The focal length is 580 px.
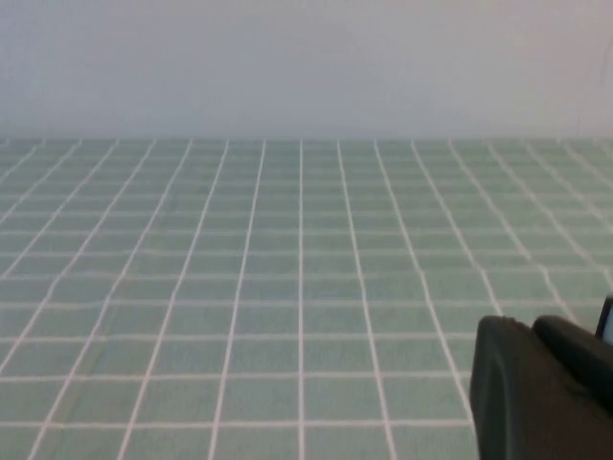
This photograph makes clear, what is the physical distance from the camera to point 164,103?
778 mm

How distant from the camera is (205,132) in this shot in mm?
796

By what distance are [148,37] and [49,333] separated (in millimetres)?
452

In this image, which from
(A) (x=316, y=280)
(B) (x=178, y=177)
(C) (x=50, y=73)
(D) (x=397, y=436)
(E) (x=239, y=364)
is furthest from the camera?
(C) (x=50, y=73)

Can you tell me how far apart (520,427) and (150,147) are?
743mm

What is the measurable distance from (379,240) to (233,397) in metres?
0.228

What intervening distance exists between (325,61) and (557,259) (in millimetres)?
401

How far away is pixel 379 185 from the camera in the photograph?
25.17 inches

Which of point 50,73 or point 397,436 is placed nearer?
point 397,436

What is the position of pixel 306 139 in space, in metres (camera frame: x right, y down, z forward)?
(0.006, -0.135, 0.790)

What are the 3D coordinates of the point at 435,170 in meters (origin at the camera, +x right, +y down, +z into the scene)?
(0.154, -0.079, 0.673)

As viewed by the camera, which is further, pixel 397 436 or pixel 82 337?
pixel 82 337

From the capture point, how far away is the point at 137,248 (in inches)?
20.55

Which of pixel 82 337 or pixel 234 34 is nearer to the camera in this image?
pixel 82 337

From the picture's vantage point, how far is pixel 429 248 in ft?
1.670

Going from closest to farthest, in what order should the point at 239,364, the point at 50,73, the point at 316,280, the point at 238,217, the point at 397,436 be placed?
1. the point at 397,436
2. the point at 239,364
3. the point at 316,280
4. the point at 238,217
5. the point at 50,73

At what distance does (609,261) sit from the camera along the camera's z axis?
482 millimetres

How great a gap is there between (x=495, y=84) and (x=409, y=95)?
0.364 feet

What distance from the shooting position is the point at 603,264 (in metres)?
0.478

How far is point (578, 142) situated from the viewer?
0.744 m

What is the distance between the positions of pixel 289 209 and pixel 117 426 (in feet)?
1.001

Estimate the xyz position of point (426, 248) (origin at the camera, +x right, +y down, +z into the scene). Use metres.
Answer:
(0.109, 0.009, 0.509)

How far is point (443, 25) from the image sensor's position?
72.3 cm
